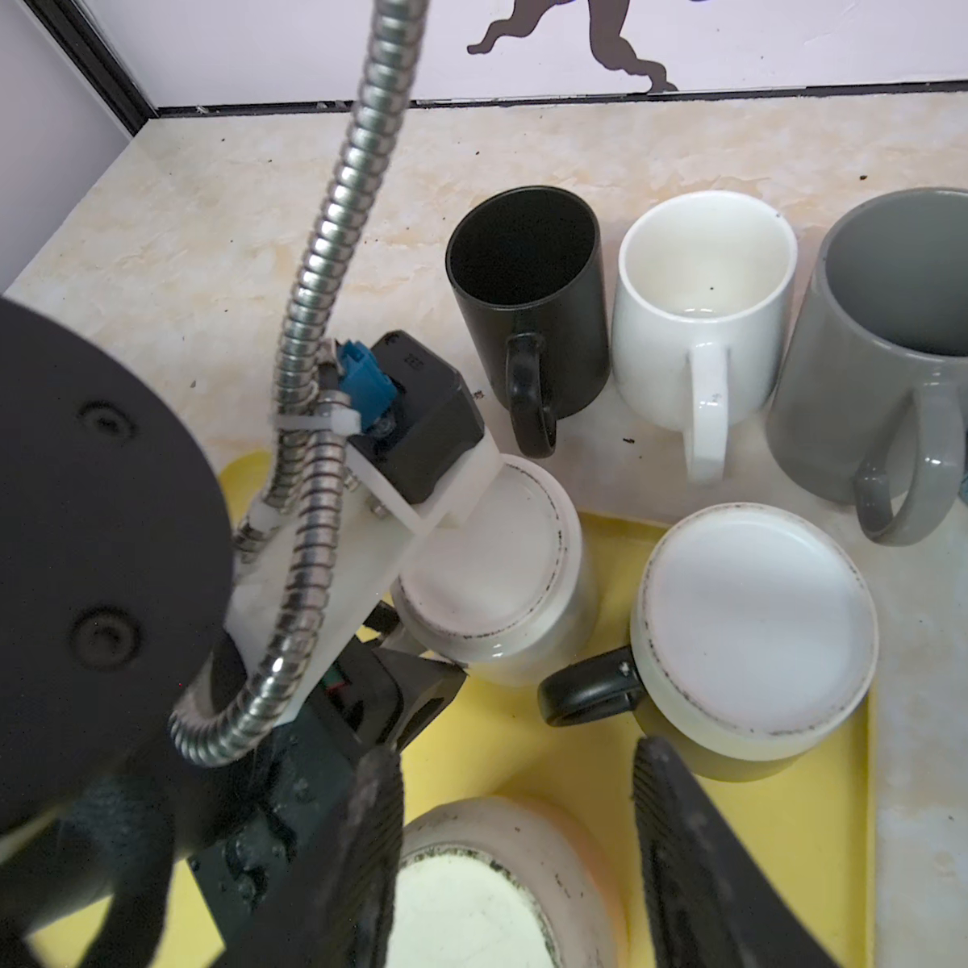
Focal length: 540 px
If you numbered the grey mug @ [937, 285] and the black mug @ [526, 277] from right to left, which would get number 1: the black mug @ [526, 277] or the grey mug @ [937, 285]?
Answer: the grey mug
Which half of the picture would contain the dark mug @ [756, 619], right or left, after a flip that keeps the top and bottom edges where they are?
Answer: left
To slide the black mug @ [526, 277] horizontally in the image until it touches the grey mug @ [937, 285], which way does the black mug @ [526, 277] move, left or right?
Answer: right
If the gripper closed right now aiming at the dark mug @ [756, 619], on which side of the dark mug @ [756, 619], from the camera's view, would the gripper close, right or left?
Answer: left
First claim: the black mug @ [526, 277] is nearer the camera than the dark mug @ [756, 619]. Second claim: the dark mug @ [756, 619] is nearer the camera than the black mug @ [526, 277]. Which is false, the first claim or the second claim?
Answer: the first claim
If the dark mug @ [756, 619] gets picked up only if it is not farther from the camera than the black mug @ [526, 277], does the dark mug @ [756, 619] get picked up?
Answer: yes
